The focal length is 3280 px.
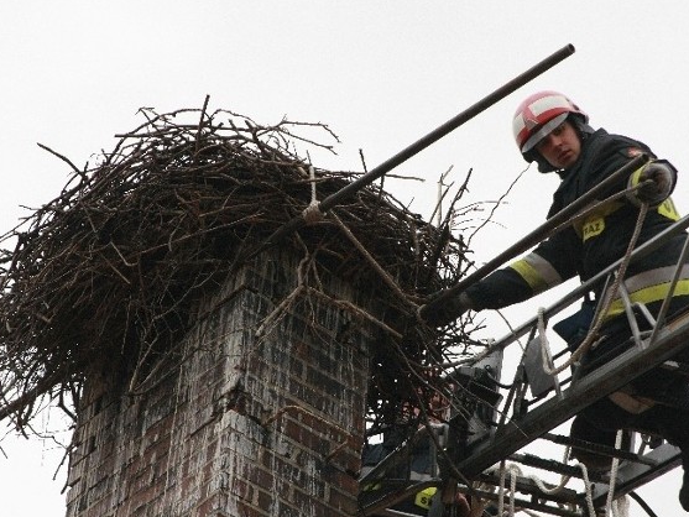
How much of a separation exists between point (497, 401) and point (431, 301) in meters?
0.65

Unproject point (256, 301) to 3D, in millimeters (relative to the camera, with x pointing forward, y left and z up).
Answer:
(14674, 393, -191)

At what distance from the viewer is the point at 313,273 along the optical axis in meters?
14.9

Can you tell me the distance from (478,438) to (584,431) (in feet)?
1.63

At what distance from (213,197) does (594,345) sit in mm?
1851

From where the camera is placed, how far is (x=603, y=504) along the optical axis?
52.6 ft

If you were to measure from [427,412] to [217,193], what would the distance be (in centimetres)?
158

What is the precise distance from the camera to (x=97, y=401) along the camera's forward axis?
1599 centimetres

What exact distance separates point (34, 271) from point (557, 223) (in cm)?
320

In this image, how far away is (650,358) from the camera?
44.4 ft

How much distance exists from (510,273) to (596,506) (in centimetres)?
124

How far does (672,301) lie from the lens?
14.2 meters

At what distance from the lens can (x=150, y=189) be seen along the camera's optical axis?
50.0 ft

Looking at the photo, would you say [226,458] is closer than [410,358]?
Yes

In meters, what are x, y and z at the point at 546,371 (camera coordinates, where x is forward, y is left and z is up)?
(14.16, -0.87, -0.49)

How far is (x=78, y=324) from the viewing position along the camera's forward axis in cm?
1565

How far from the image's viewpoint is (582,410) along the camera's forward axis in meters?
14.3

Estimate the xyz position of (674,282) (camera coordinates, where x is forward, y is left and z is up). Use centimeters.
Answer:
(1332, -134, -10)

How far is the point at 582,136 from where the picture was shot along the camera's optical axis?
53.9ft
